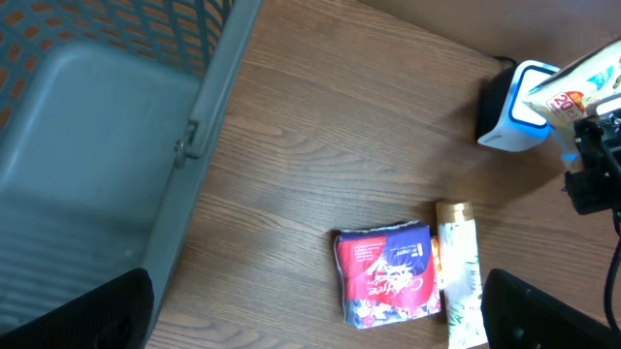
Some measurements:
How far from the camera would you say pixel <244, 110> is (millimetres)? -> 468 millimeters
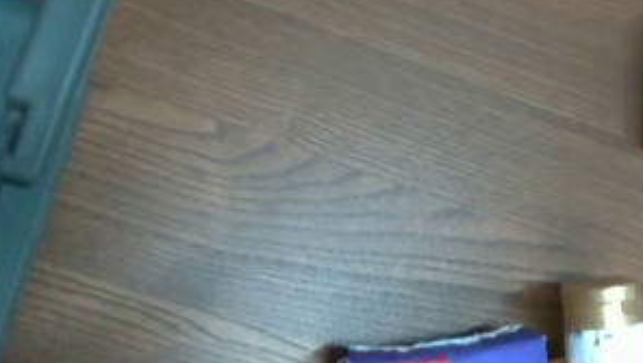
How far from the camera would you say pixel <374, 3> is (millimetres)? -> 518 millimeters
